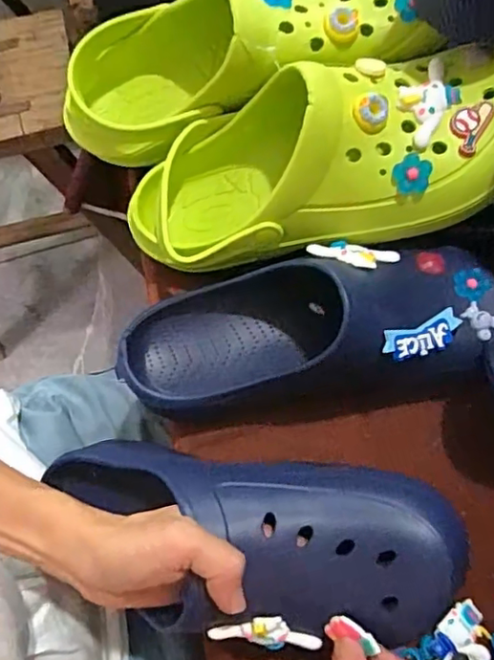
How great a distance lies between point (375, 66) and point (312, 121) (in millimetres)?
66

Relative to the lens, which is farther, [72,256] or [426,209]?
[72,256]

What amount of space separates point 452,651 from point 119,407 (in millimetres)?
333

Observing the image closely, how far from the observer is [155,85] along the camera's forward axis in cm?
49.6

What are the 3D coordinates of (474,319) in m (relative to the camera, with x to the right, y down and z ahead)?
(0.154, -0.007, 0.391)

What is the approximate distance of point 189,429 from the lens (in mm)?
435

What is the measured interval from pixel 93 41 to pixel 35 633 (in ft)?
1.40

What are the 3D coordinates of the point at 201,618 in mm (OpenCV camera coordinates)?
(-25, 163, 332)

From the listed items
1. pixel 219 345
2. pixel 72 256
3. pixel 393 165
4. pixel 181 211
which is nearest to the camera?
pixel 393 165

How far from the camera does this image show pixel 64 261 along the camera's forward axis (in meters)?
1.21

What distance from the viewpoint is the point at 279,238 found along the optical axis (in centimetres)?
41.2

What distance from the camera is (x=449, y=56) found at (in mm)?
398

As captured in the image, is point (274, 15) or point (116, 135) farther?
point (116, 135)

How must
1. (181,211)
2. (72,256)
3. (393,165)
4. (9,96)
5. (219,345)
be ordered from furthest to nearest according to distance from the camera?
(72,256)
(9,96)
(181,211)
(219,345)
(393,165)

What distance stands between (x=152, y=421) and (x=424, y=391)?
9.50 inches

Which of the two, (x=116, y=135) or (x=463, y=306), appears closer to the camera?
(x=463, y=306)

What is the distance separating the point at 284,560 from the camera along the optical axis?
0.32 meters

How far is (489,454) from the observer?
1.364 ft

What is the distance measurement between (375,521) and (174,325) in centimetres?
19.7

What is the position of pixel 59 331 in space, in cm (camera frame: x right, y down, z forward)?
(-36.1, 0.4, 117.8)

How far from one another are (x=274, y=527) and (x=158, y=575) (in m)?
0.07

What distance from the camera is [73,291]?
3.960 ft

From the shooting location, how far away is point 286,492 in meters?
0.34
